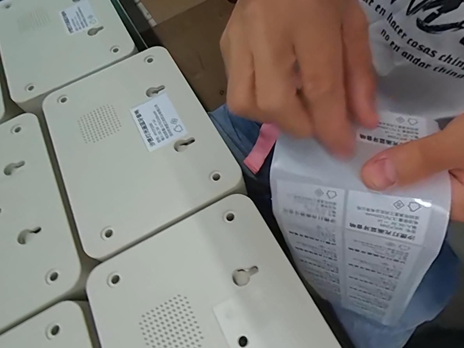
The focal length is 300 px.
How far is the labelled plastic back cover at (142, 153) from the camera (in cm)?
20.1
